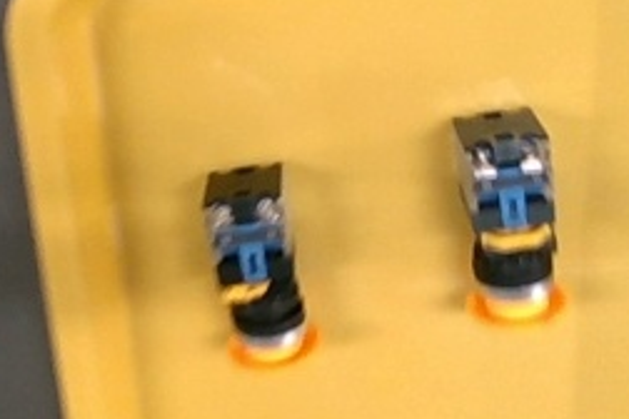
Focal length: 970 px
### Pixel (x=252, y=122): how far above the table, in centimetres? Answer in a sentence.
It's 0.0 cm up.

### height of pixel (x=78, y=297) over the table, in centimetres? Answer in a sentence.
It's 2.6 cm up.

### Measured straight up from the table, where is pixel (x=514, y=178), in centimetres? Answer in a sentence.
Its height is 3.8 cm.

